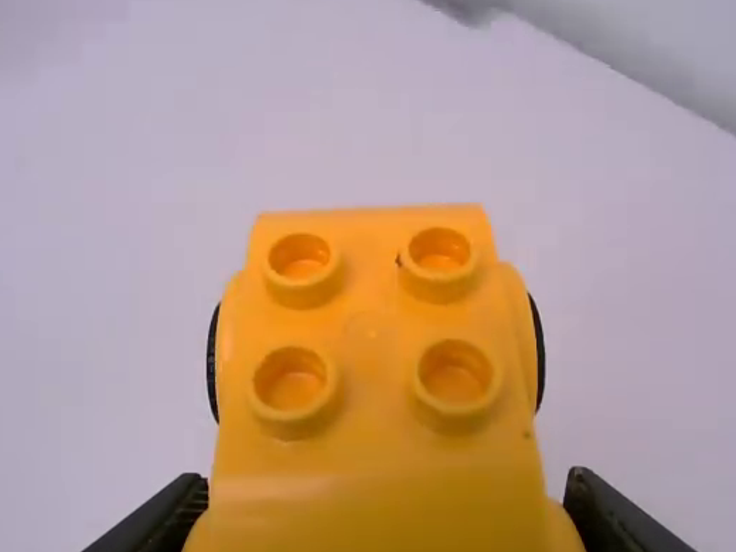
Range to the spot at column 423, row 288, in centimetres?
7.0 cm
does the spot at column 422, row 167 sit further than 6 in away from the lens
Yes
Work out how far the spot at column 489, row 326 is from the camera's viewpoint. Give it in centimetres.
6.9 cm
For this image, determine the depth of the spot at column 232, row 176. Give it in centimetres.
29.8 cm
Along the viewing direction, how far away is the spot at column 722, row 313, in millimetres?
262 mm
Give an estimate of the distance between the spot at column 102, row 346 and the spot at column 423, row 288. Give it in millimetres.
220 mm
